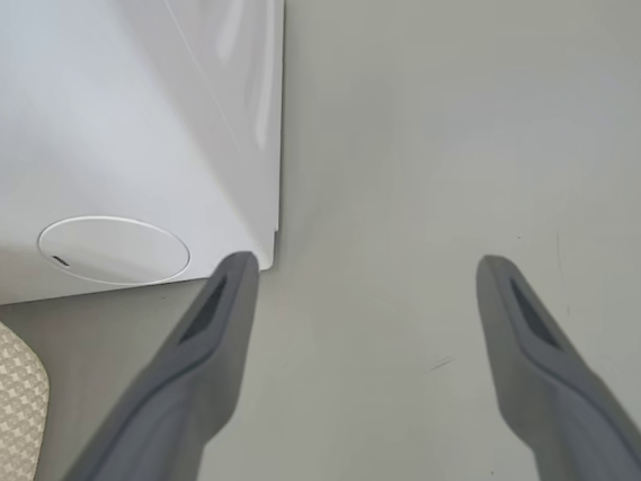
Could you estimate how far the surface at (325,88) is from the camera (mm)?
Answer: 546mm
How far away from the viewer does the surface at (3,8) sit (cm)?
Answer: 23.3cm
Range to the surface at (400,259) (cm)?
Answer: 43.3cm
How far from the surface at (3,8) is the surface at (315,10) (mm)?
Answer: 428mm
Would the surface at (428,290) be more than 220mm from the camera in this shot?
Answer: yep
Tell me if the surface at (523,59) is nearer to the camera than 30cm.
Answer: nope
